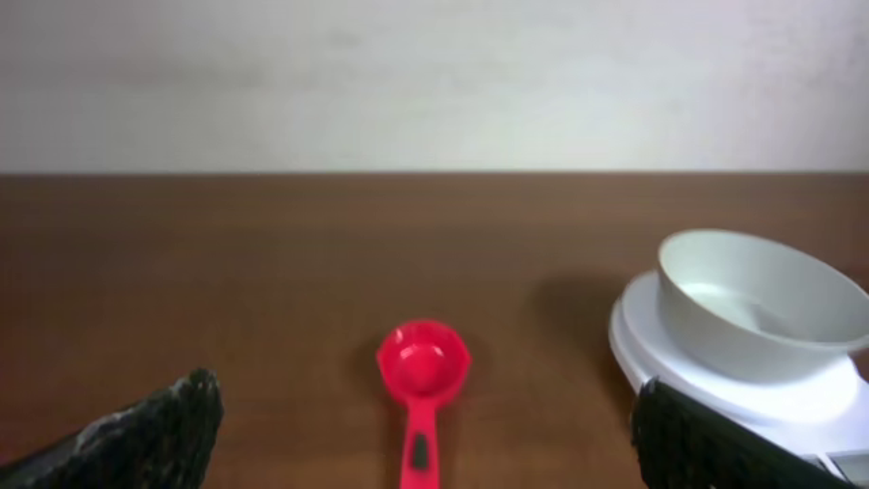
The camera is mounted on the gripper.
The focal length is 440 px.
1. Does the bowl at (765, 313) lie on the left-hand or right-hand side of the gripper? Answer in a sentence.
With respect to the fingers, the bowl at (765, 313) is located on the right.
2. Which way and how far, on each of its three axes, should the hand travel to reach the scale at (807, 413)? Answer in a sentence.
Seen from the gripper's frame, the fingertips reach the scale at (807, 413) by moving 0.222 meters right, 0.132 meters down and 0.119 meters forward.
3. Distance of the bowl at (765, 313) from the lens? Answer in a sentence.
The bowl at (765, 313) is at a depth of 0.316 meters.
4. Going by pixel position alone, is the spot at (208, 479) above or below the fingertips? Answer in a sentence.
In the picture, the spot at (208, 479) is below the fingertips.
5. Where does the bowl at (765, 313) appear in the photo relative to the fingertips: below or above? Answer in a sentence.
The bowl at (765, 313) appears above the fingertips in the photo.
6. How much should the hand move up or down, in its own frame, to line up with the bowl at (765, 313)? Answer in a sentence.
The TCP, moving up or down in the end effector's frame to center on the bowl at (765, 313), needs to go 0.111 meters down.
